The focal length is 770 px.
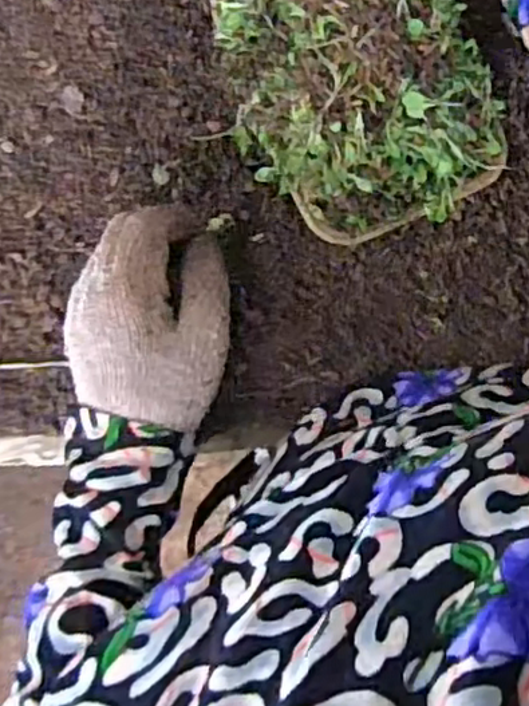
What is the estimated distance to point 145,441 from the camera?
0.42m

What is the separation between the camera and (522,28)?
14.07 inches

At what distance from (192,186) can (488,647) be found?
1.016ft

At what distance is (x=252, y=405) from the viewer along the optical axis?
0.47 meters

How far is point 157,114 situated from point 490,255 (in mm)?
214

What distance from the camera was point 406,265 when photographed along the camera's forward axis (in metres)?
0.45

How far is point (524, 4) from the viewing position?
34.8 centimetres

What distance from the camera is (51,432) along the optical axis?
490mm

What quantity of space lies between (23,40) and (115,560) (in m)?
0.28

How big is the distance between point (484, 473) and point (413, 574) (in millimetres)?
42

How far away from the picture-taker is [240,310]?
1.501 ft

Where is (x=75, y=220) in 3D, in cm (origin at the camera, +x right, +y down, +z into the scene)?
(-10.9, -8.1, 46.6)

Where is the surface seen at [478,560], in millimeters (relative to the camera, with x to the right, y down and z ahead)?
(67, 61, 249)

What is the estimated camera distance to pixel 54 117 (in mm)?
450

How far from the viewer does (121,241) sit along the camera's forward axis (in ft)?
1.33

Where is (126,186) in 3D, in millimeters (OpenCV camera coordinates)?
(-79, -99, 455)

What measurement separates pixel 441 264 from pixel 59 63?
0.25 m
